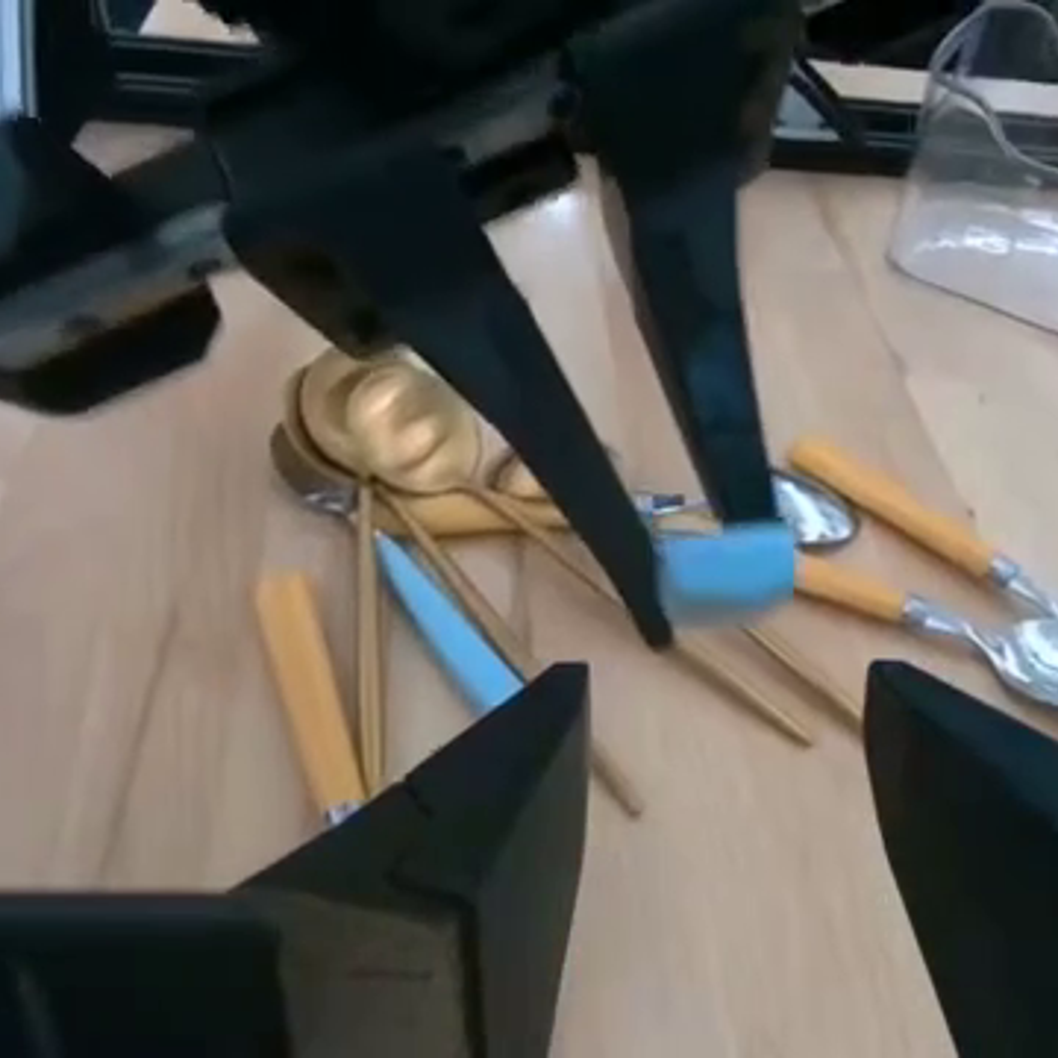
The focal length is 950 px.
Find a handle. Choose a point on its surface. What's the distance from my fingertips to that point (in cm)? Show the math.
Where the fingertips would meet: at (729, 693), depth ≈ 10.9 cm
Handle: at (868, 486), depth ≈ 39.0 cm
Forward = object depth − fingertip depth = 39.0 − 10.9 = 28.1 cm
Right of the fingertips ≈ 8.5 cm
Down from the fingertips ≈ -3.7 cm
Total distance = √(forward² + right² + down²) = √(28.1² + 8.5² + (-3.7)²) = 29.6 cm
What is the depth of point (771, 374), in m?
0.45
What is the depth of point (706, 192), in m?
0.13
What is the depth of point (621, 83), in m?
0.12
